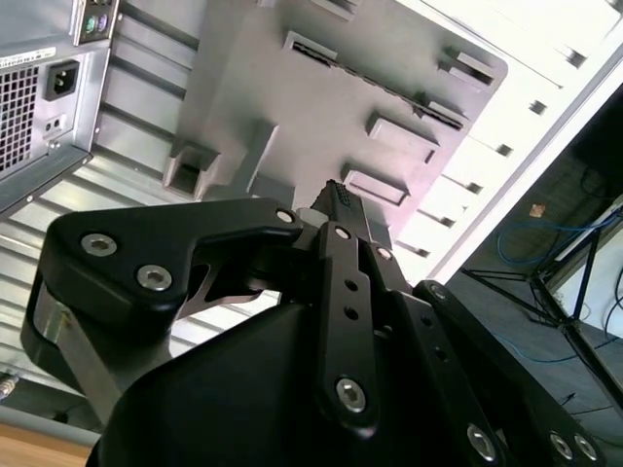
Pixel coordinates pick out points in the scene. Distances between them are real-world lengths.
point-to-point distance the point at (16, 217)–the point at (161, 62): 0.226 m.
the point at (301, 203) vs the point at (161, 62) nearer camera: The point at (161, 62).
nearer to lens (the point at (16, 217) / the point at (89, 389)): The point at (89, 389).
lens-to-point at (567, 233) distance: 1.275 m.
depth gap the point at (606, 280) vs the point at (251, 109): 0.933 m.
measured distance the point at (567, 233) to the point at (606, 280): 0.189 m.
